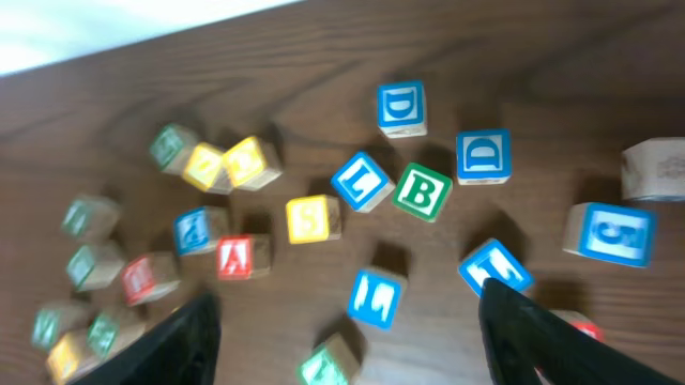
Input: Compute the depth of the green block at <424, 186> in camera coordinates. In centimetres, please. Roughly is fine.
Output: Roughly 22 cm
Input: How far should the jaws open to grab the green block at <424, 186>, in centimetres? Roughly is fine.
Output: Roughly 3 cm
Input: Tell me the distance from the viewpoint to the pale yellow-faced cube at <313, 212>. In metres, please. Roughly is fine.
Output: Roughly 0.25 m
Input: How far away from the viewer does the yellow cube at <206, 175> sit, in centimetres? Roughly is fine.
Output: Roughly 28 cm
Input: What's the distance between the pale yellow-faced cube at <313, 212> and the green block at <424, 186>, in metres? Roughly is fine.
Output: Roughly 0.08 m
